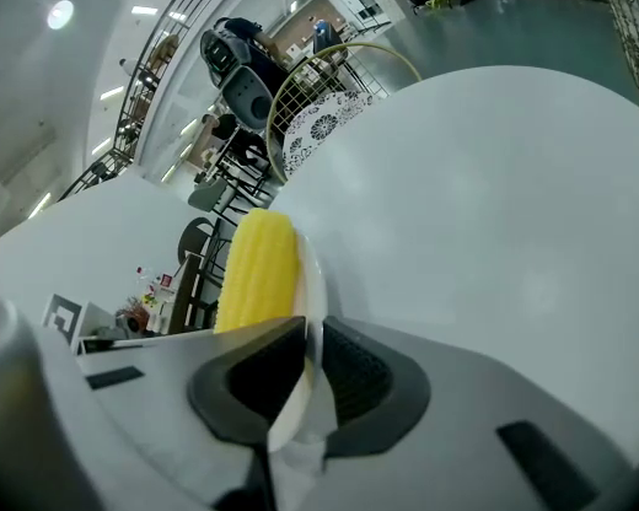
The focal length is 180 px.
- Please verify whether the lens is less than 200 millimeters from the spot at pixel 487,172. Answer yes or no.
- yes
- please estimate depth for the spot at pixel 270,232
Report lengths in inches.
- approximately 5 inches
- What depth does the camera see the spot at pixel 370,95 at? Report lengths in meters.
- approximately 0.46 meters
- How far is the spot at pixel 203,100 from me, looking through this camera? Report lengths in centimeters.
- approximately 287 centimeters
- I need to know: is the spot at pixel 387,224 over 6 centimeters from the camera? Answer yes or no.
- yes
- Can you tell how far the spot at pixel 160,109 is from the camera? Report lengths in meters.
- approximately 2.64 meters
